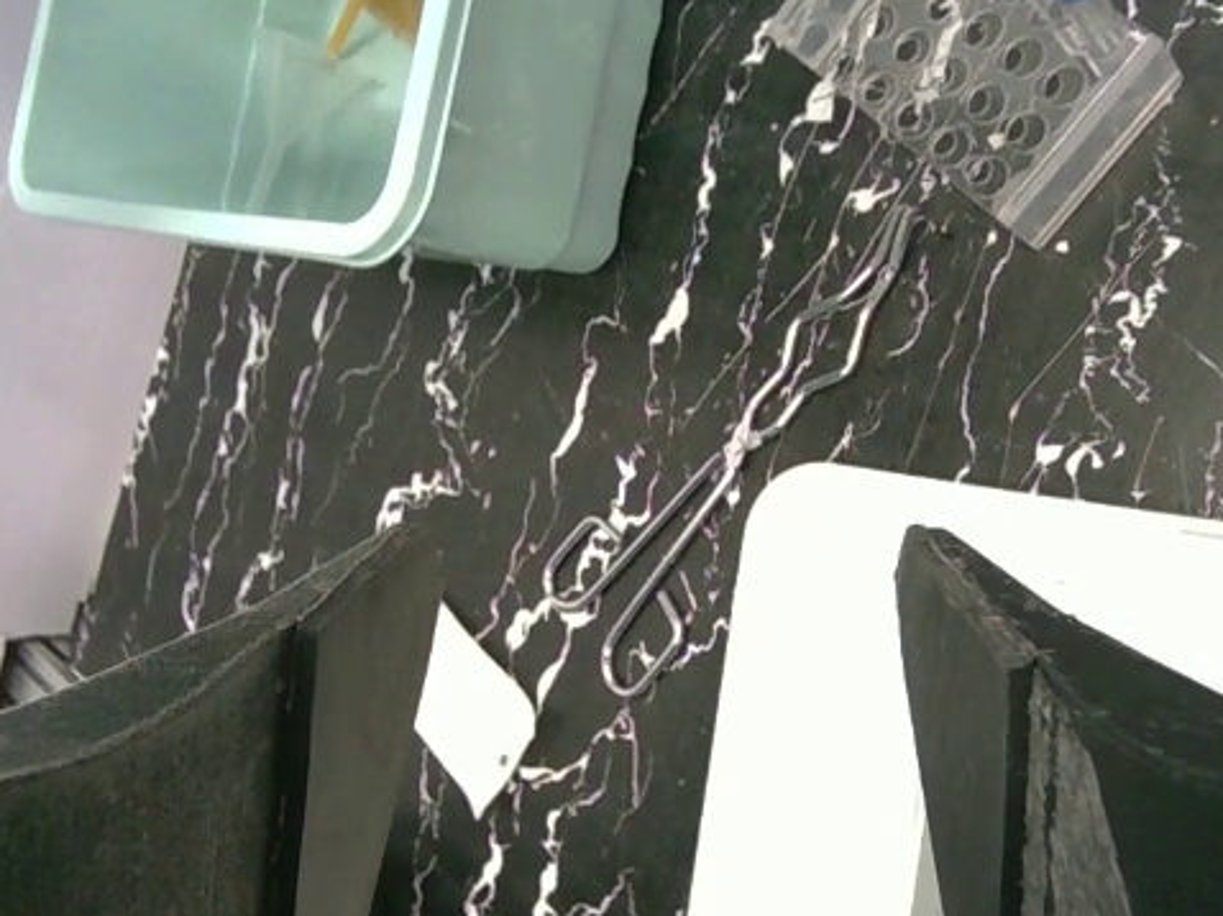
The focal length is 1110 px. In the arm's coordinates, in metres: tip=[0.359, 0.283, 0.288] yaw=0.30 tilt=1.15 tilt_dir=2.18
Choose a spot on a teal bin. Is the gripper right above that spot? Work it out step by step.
Teal bin: pixel (441, 144)
Spot straight below the gripper: (1135, 582)
Gap right in the image ≈ -0.185 m
Gap up in the image ≈ 0.150 m
Image right, in the arm's axes = (cos(yaw), sin(yaw)) = (cos(0.30), sin(0.30)) = (0.955, 0.296)
Image up, in the arm's axes = (-sin(yaw), cos(yaw)) = (-0.296, 0.955)
Move = gap right × image right + gap up × image up = -0.185 × (0.955, 0.296) + 0.150 × (-0.296, 0.955) = (-0.221, 0.088) m
Target = tip + move = (0.359, 0.283) + (-0.221, 0.088) = (0.138, 0.371) m
Distance to move = √((-0.221)² + 0.088²) = 0.238 m
Lined up (within 0.02 m)? 0.238 ≥ 0.02, so no
